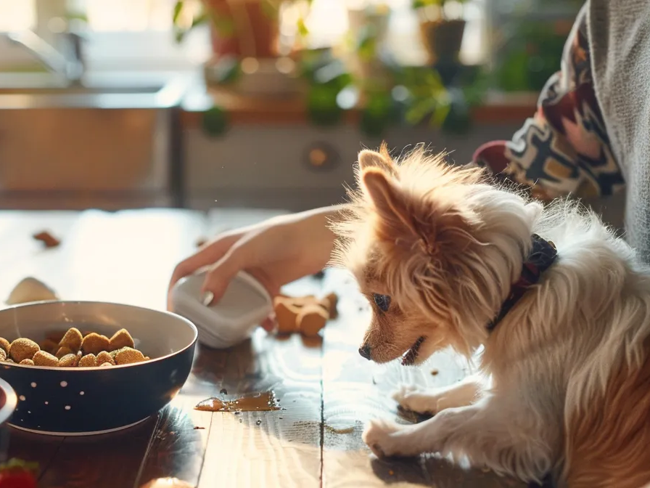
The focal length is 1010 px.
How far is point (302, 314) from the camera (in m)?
1.27
